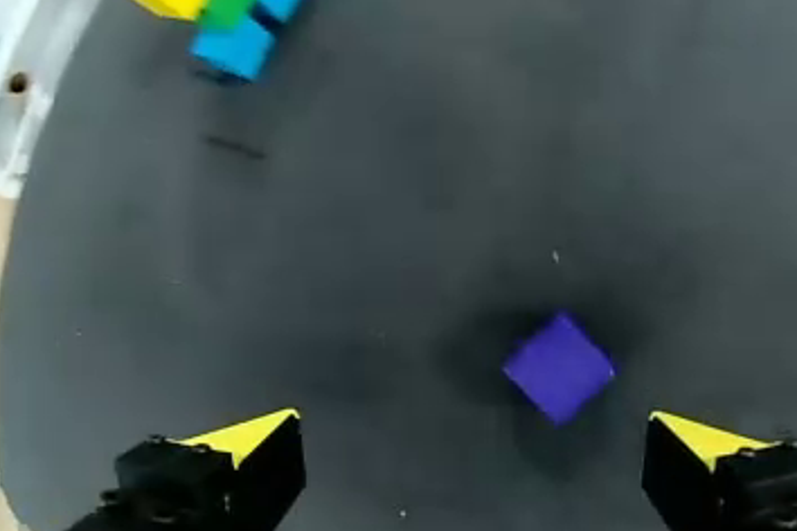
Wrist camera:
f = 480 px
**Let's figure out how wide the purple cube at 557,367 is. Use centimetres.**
Approx. 3 cm.

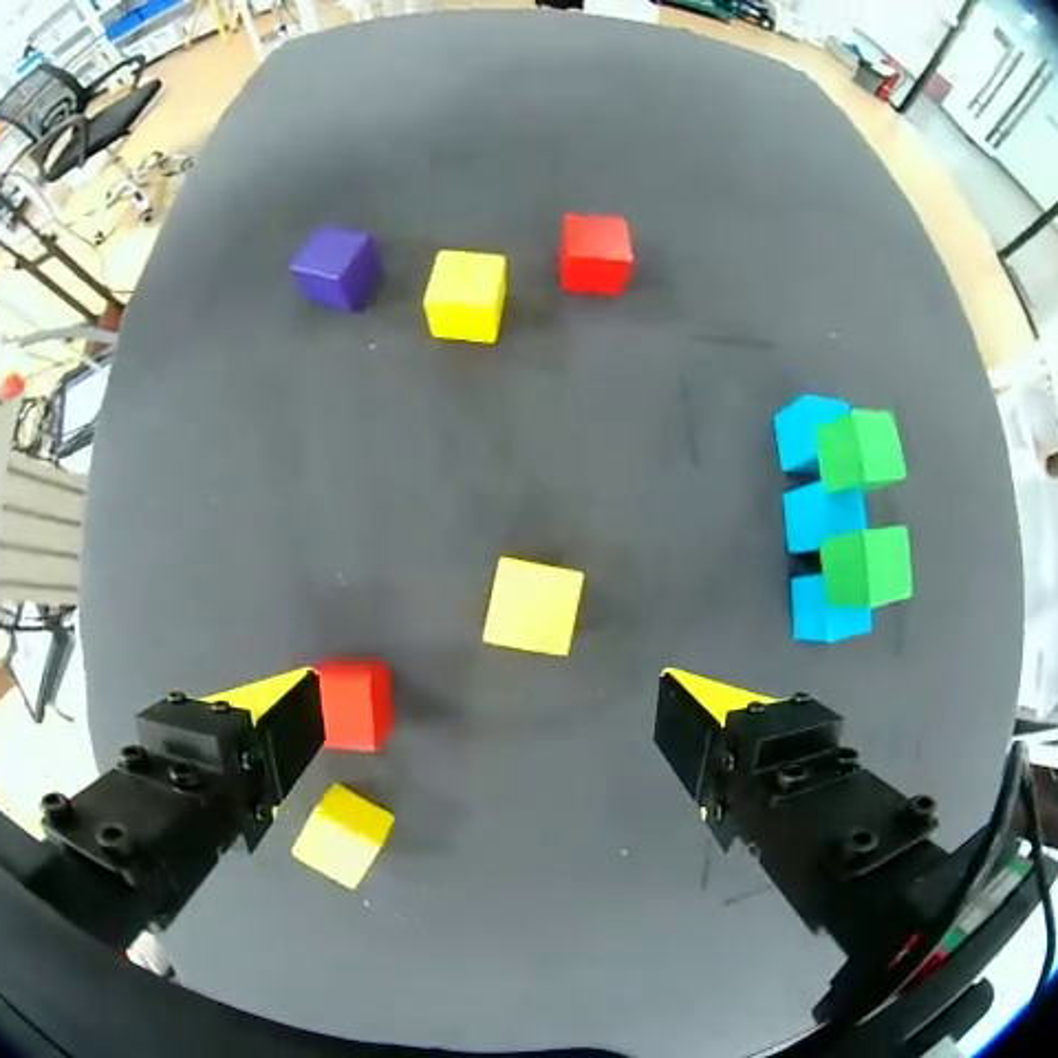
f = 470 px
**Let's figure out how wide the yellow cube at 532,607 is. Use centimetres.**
Approx. 3 cm.

